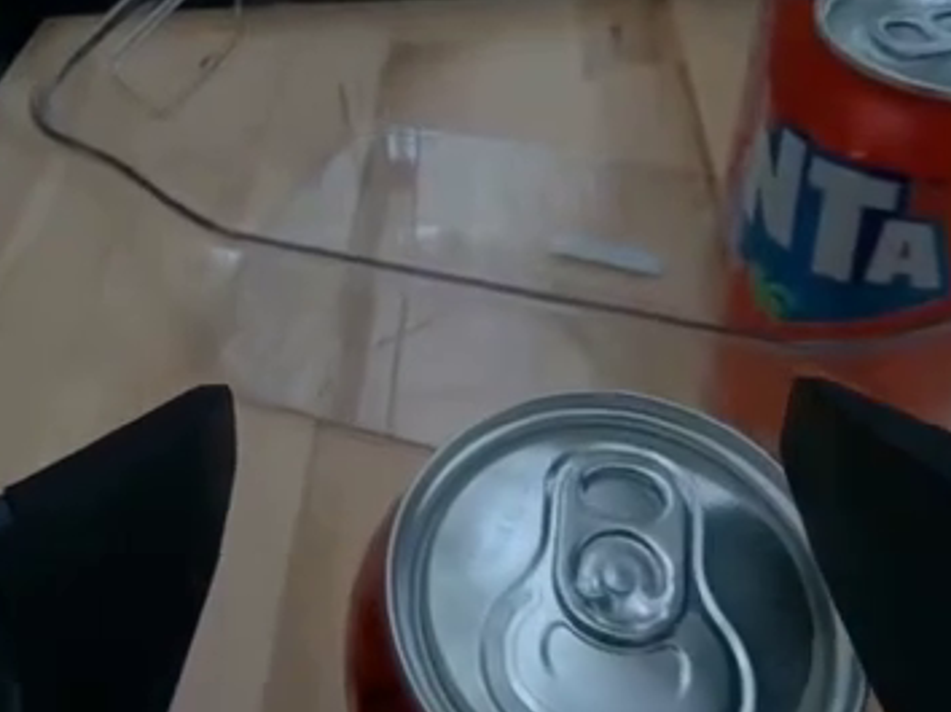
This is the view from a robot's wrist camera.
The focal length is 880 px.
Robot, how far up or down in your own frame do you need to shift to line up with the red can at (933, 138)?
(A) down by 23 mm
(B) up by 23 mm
B

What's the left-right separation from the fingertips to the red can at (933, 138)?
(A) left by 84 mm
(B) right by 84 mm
B

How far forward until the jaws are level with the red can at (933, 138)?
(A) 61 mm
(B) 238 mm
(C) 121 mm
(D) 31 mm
A

